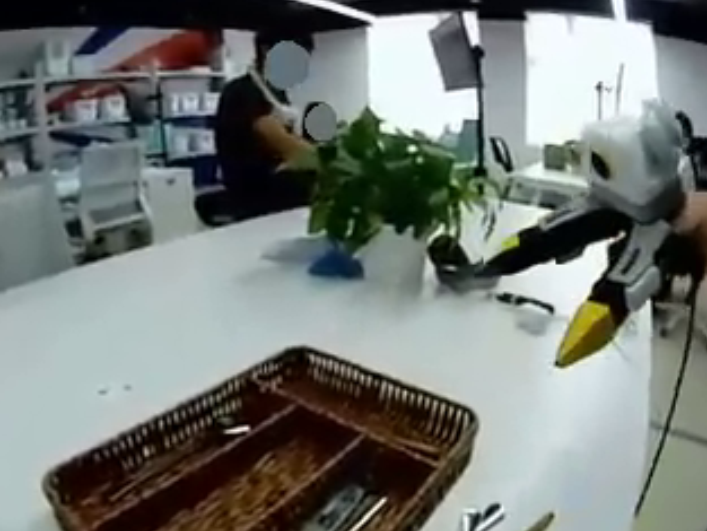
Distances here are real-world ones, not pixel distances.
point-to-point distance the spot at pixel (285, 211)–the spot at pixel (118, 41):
4.30 m
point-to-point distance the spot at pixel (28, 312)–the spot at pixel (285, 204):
1.07 m
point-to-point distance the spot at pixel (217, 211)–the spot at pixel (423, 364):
1.34 m
